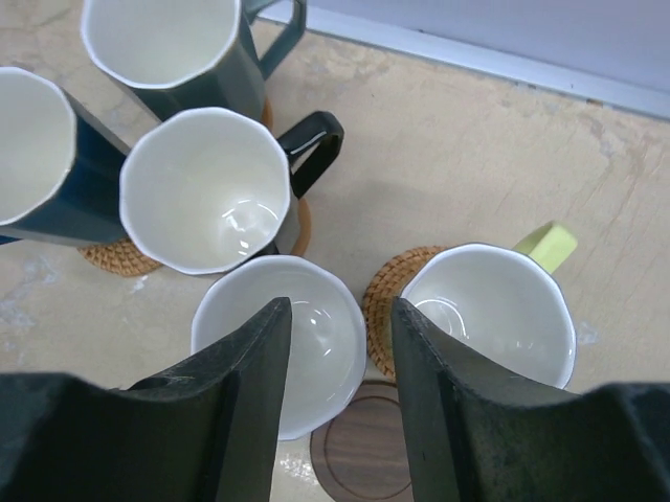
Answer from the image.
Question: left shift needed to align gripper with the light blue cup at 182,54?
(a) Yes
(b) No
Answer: (a) Yes

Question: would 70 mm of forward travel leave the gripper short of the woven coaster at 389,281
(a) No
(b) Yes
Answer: (b) Yes

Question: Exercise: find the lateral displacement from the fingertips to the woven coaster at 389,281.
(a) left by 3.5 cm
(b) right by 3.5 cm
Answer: (b) right by 3.5 cm

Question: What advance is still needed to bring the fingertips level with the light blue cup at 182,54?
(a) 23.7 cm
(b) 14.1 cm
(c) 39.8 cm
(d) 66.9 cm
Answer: (b) 14.1 cm

